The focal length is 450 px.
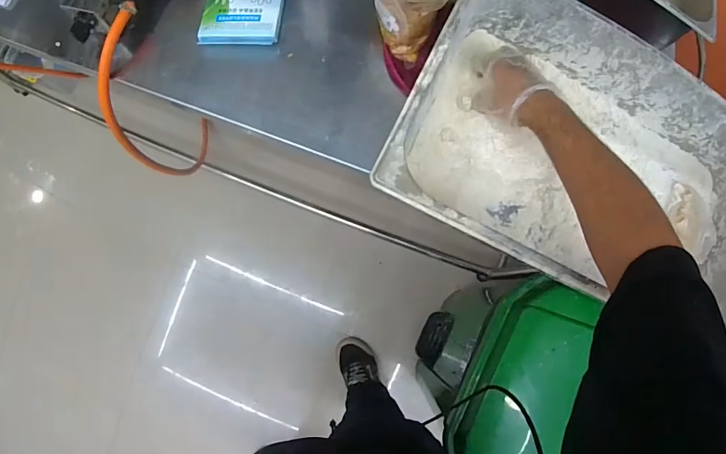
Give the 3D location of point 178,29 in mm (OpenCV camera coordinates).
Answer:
(-296, -311, 627)

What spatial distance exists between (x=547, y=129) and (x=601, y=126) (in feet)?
0.727

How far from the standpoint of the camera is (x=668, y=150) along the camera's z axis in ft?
1.889

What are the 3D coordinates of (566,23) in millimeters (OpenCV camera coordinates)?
(264, -251, 488)

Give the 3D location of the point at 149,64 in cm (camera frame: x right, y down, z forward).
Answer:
(-33.5, -24.8, 61.4)

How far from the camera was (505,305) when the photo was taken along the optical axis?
2.306 feet

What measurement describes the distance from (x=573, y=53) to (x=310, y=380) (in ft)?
3.710

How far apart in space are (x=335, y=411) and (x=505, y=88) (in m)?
1.064

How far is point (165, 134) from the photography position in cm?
129.6

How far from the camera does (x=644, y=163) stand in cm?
57.1

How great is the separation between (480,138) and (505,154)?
39mm

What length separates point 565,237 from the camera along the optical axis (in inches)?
22.03

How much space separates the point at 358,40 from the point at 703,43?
0.812m

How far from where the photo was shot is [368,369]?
1.286m

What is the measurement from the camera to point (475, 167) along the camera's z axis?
56.8cm

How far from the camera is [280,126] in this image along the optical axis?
1.932ft

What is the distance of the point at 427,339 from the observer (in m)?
1.291
